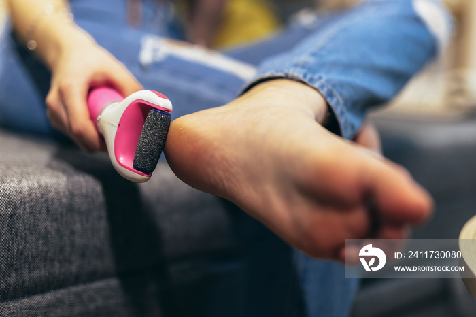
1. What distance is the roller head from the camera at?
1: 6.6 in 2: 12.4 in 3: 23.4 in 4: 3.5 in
2: 12.4 in
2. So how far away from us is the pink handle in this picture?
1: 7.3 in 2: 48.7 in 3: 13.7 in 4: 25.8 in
3: 13.7 in
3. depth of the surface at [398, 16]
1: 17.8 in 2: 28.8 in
1: 17.8 in
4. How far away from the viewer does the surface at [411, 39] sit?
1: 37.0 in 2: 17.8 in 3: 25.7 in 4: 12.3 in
2: 17.8 in
